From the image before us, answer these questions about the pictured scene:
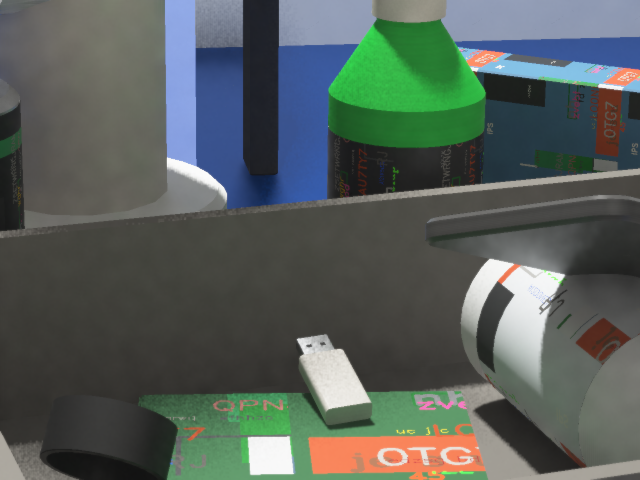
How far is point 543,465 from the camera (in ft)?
2.537

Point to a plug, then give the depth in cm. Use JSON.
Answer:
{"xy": [332, 381], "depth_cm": 77.7}

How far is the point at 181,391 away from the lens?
0.827 m

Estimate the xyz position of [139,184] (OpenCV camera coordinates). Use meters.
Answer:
(-0.079, -0.024, 0.945)

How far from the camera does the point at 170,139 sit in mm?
2729

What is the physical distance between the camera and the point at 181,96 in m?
2.713

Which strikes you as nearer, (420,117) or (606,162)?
(420,117)

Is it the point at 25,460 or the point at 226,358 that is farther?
the point at 226,358

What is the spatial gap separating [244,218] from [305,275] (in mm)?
36

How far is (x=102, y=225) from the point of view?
2.618 ft

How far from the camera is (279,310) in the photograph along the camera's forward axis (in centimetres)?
83.1

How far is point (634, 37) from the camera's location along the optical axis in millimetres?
4500

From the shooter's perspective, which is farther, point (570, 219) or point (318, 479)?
point (318, 479)

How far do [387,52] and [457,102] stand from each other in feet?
0.112

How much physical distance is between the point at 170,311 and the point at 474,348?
11.6 cm

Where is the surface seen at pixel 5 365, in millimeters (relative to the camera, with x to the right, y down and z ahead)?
(-117, 47, 799)

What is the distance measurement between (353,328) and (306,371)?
65mm

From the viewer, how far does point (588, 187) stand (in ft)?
2.821
